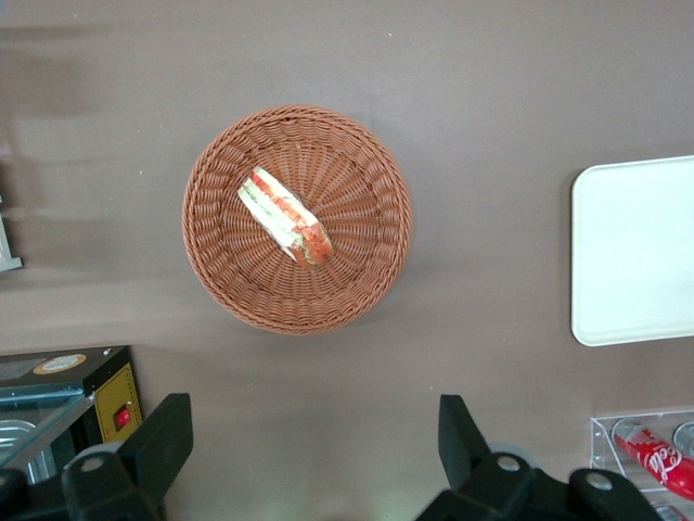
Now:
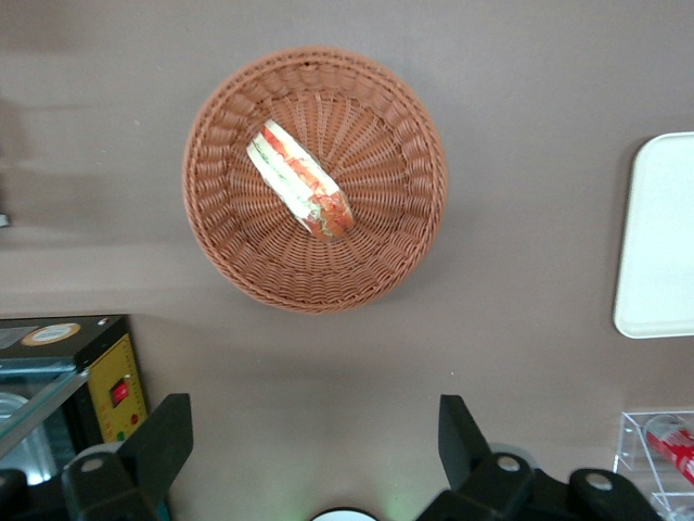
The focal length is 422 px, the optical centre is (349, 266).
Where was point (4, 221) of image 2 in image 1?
[18, 263]
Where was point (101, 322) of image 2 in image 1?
[105, 352]
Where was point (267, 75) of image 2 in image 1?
[254, 129]
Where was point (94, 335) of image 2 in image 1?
[100, 364]
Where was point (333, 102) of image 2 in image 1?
[311, 149]
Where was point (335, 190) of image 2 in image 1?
[314, 222]
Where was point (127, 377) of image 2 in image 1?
[129, 403]
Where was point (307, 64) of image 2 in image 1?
[287, 119]
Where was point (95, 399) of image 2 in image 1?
[101, 422]
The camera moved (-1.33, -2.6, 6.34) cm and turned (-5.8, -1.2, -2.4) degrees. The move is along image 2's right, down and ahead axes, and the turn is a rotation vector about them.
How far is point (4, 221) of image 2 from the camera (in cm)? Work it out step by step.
In image 1: (18, 263)
Lens distortion: small
Without the rotation = (18, 263) rotated by (5.8, 1.2, 2.4) degrees = (31, 207)
Disparity in x = 31 − 4 = 27 px
Pixels from centre = 31 − 349 = -318 px
Depth = (focal length × move right − pixels from centre × move ahead) ÷ disparity = (422 × (-1.33) − (-318) × 6.34) ÷ 27 = (-561.26 − (-2016.12)) ÷ 27 = 1454.86 ÷ 27 = 53.9 cm
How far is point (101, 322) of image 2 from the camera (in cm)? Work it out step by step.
In image 1: (105, 352)
Lens distortion: small
Without the rotation = (105, 352) rotated by (5.8, 1.2, 2.4) degrees = (118, 298)
Disparity in y = 298 − 322 = -24 px
Pixels from centre = 298 − 266 = 32 px
Depth = (focal length × move down − pixels from centre × move ahead) ÷ disparity = (422 × (-2.6) − 32 × 6.34) ÷ (-24) = (-1097.2 − 202.88) ÷ (-24) = -1300.08 ÷ (-24) = 54.2 cm
